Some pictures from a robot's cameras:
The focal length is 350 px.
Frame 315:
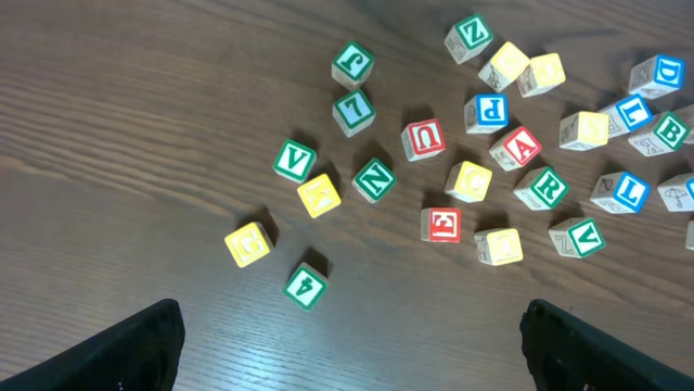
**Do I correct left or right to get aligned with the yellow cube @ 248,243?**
left

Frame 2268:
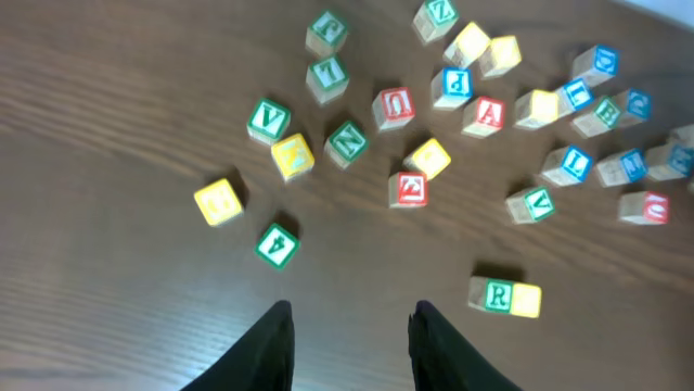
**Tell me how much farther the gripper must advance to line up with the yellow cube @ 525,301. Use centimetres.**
roughly 19.3 cm

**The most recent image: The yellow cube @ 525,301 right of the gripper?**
yep

